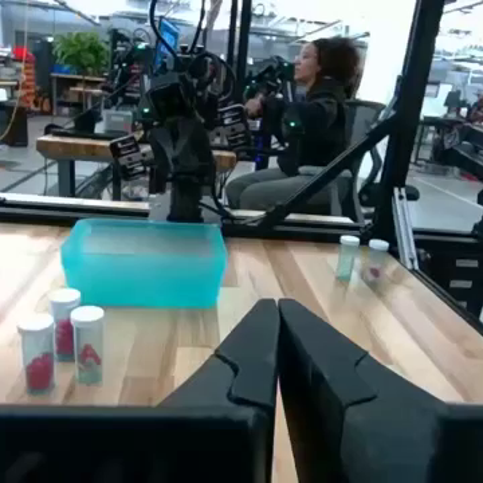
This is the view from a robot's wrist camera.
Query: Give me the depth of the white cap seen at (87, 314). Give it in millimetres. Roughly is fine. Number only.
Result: 360
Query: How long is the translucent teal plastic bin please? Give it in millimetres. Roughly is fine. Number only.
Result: 182
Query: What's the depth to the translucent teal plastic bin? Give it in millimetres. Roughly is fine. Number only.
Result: 484
